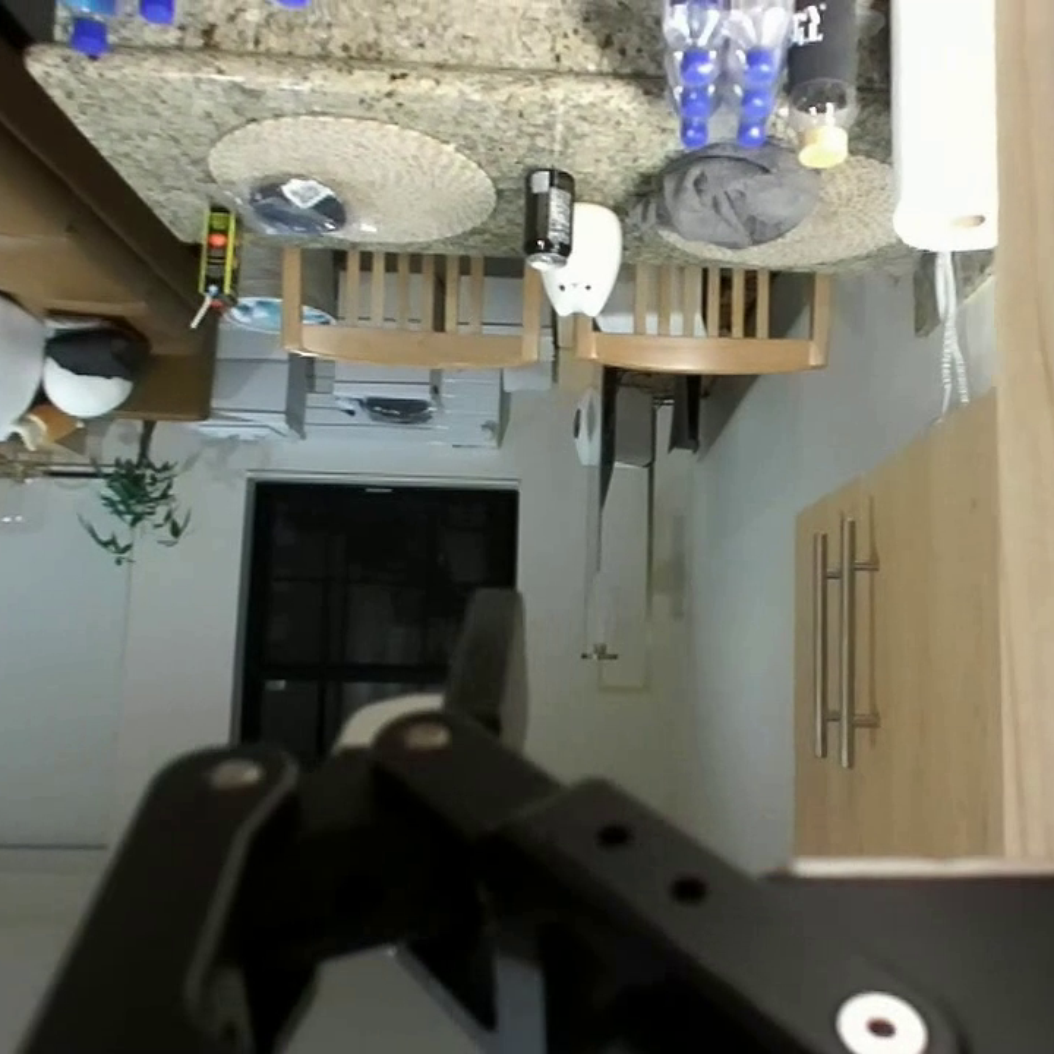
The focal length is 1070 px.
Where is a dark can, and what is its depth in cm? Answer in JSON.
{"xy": [549, 217], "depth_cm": 138.6}
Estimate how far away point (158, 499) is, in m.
4.78
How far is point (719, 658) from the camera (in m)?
3.94
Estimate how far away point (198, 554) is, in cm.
489.1
